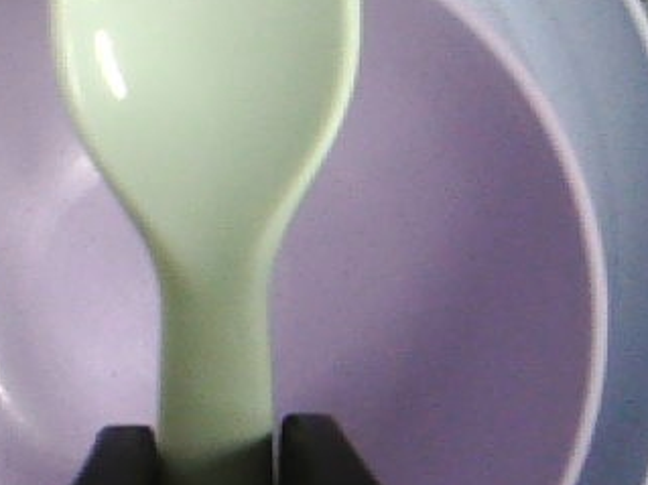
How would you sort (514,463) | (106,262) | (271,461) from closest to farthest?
(271,461), (514,463), (106,262)

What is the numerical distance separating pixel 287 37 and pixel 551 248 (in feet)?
0.265

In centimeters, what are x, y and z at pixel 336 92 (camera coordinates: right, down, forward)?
(0.1, -1.8, 12.2)

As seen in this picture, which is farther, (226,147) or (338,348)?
(338,348)

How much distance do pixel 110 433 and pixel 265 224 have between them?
3.0cm

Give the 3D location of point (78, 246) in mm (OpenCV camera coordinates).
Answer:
(-52, 1, 207)

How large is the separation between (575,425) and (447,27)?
0.072 meters

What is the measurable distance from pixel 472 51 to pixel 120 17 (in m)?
0.075

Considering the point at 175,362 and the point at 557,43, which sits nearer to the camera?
the point at 175,362

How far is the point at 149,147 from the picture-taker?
0.387 feet

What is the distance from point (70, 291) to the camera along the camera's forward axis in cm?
20.6

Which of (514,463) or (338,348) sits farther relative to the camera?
(338,348)

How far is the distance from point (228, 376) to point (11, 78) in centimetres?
9.3

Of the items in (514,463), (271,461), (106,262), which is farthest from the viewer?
(106,262)

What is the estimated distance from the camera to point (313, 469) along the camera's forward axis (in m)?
0.102

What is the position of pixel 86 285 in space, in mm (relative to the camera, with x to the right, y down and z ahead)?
(-50, 9, 208)

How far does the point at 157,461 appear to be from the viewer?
0.343 feet

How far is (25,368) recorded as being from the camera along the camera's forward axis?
204 millimetres

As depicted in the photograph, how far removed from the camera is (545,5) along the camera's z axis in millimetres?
222

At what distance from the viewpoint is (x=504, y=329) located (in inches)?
7.52

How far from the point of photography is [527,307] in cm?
18.8

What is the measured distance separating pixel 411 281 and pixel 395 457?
36 mm

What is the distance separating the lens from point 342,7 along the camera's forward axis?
12.1 centimetres
